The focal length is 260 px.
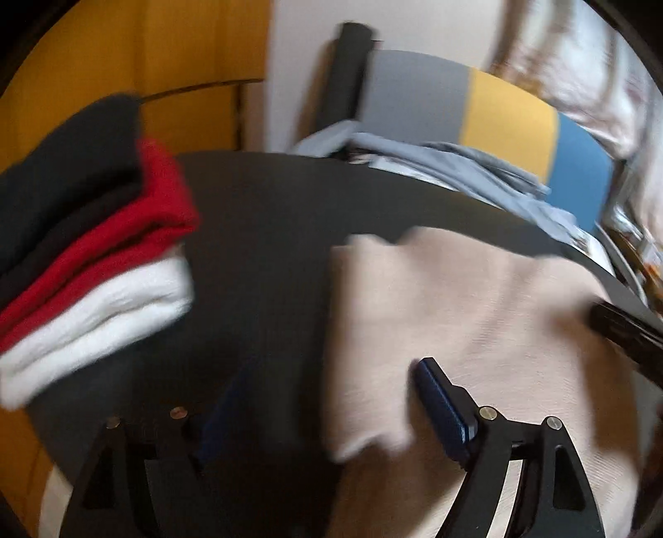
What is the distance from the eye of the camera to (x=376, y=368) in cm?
11.0

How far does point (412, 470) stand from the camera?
77mm

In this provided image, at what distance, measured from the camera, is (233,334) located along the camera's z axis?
0.544 ft

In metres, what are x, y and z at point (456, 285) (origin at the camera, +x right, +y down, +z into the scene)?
(0.080, -0.003, 0.149)

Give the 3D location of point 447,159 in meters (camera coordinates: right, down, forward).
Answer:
(0.344, -0.390, 0.632)

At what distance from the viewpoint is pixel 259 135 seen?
42.17 inches

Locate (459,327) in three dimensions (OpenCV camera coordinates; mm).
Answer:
(71, 21, 128)

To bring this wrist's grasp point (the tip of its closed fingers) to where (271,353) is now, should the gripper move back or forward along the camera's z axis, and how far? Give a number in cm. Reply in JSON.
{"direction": "forward", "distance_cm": 2.8}

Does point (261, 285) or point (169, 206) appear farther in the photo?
point (261, 285)

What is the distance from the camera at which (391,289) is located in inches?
6.05

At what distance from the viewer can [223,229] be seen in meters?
0.249

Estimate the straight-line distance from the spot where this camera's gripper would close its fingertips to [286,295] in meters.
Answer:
0.078

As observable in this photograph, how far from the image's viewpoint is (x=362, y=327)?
5.16 inches

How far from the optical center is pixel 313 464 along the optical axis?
0.113m

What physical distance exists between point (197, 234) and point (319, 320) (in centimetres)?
16.7

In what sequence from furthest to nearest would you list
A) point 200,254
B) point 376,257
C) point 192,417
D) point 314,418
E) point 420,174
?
1. point 420,174
2. point 200,254
3. point 376,257
4. point 314,418
5. point 192,417

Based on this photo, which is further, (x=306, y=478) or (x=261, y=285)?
(x=261, y=285)

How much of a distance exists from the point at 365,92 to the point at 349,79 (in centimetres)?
11.4

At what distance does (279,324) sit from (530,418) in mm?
169

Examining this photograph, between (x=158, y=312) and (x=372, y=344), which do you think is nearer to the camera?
(x=372, y=344)

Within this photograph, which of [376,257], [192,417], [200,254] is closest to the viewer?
[192,417]

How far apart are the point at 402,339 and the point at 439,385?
3.7cm

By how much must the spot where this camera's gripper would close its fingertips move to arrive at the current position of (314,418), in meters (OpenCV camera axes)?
(-0.009, 0.038, 0.002)

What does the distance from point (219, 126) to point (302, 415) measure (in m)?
1.000

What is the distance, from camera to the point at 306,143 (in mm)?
529

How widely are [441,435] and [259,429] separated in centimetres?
9.8

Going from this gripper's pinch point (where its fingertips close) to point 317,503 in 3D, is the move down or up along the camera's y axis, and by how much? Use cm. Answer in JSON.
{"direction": "down", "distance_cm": 7.6}
